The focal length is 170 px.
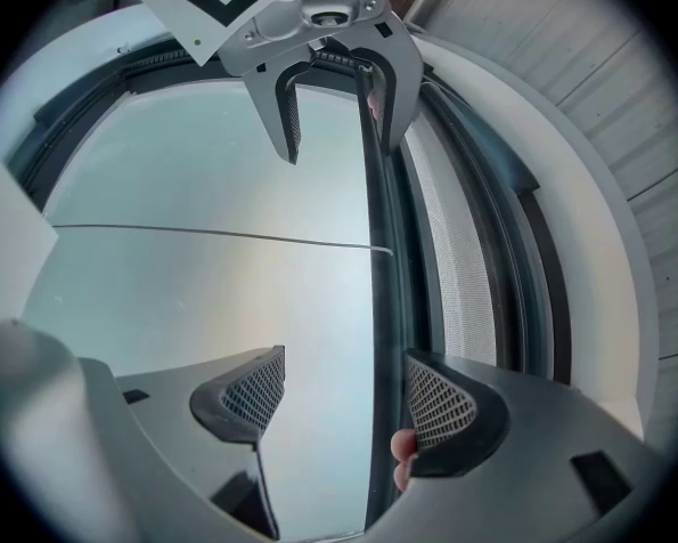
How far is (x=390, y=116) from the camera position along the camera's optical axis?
0.10 metres

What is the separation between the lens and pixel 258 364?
78mm

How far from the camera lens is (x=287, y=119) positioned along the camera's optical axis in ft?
0.36

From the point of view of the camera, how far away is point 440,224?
0.23 metres

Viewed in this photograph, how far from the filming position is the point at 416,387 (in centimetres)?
8.5

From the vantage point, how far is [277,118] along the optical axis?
0.11 meters

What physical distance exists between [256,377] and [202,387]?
0.03m

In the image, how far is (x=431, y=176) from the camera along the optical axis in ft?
0.84

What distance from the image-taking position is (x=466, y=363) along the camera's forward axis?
0.07 metres

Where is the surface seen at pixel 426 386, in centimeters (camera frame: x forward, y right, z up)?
(7.6, 4.6, -6.1)

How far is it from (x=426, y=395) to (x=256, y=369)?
0.287 ft

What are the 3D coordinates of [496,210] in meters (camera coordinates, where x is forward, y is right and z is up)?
(0.150, 0.182, 0.069)

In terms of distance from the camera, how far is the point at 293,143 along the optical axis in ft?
0.43

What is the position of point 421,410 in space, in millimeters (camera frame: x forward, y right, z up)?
(76, 45, -77)
